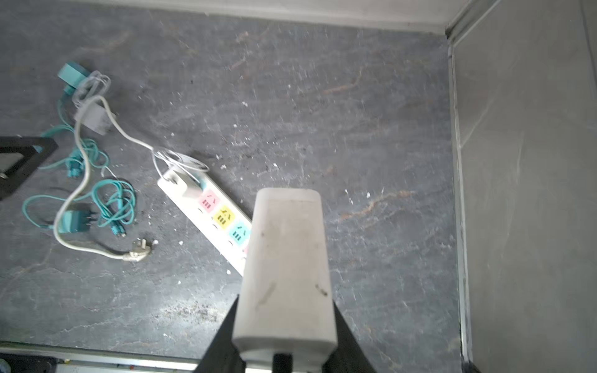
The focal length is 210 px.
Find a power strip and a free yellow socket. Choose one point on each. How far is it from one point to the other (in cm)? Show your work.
Power strip: at (206, 205), depth ≈ 40.5 cm
Free yellow socket: at (224, 215), depth ≈ 40.2 cm
Difference across the image ≈ 4.1 cm
Depth difference = 40.5 - 40.2 = 0.3 cm
Distance = √(difference across the image² + depth difference²) = √(4.1² + 0.3²) = 4.1 cm
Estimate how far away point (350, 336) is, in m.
0.07
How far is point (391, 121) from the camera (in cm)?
47.4
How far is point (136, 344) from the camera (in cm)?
39.1
